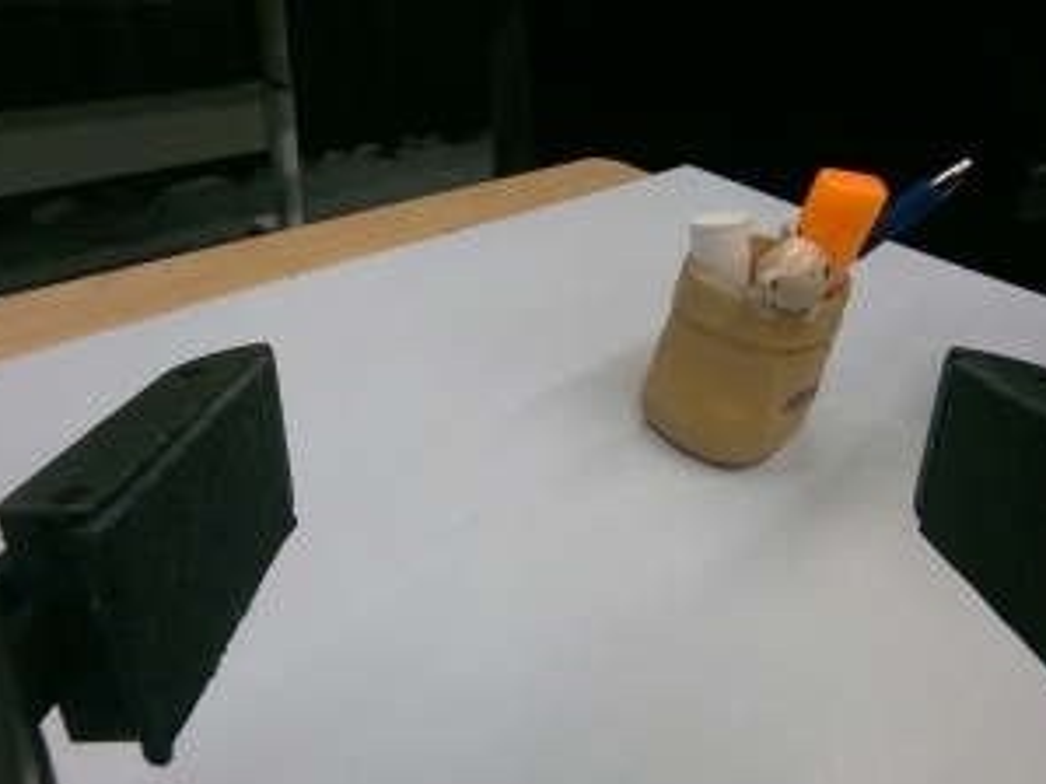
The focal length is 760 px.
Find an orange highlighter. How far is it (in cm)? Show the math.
Location: (844, 197)
Endpoints: (822, 245), (858, 173)
Apparent size = sqrt((858 - 822)**2 + (245 - 173)**2) = 80 px
Physical size ~ 2.9 cm
Distance = focal length * physical size / apparent size = 760 * 2.9 / 80 = 27.6 cm
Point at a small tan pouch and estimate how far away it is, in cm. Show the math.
Location: (743, 355)
Endpoints: (664, 333), (817, 383)
Apparent size = sqrt((817 - 664)**2 + (383 - 333)**2) = 161 px
Physical size ~ 6.8 cm
Distance = focal length * physical size / apparent size = 760 * 6.8 / 161 = 32.1 cm
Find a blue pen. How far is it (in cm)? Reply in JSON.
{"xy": [928, 194], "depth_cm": 30.7}
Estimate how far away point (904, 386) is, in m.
0.409
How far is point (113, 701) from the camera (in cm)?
6.8
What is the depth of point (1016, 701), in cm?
25.1
